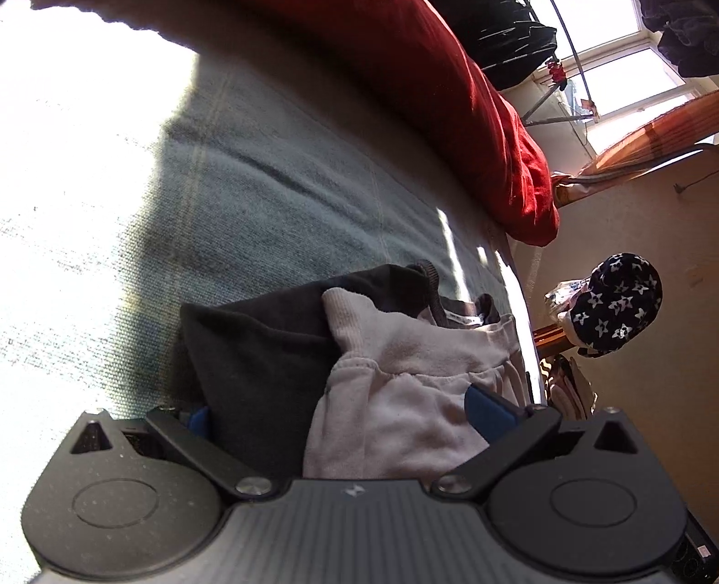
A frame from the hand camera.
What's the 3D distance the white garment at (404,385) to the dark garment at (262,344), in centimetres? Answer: Measured in 3D, the distance from the white garment at (404,385) to the dark garment at (262,344) is 8.7cm.
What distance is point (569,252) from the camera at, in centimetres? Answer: Point (569,252) has a depth from the camera of 150.9cm.
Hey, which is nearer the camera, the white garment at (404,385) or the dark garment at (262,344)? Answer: From the camera's viewpoint, the closer of the white garment at (404,385) and the dark garment at (262,344) is the dark garment.
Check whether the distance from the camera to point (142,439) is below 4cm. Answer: no
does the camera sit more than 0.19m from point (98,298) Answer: no
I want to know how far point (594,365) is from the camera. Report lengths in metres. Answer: Measured from the camera, point (594,365) is 1.286m away.
